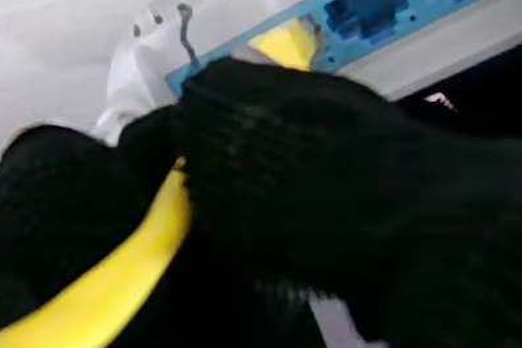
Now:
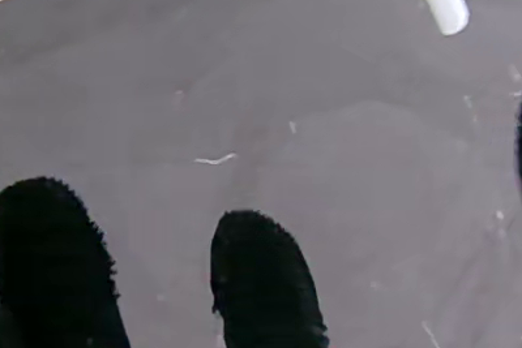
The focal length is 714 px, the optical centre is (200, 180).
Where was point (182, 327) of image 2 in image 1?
out of view
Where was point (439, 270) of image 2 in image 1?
out of view
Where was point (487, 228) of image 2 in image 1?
out of view
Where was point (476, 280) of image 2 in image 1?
out of view
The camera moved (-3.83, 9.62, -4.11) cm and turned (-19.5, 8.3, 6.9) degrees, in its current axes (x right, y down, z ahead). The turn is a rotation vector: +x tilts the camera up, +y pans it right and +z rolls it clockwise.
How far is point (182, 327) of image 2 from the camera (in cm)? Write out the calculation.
In image 1: out of view, so can't triangulate
Depth ≈ 47.3 cm
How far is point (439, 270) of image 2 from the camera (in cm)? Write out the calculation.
In image 1: out of view, so can't triangulate
Depth ≈ 53.7 cm
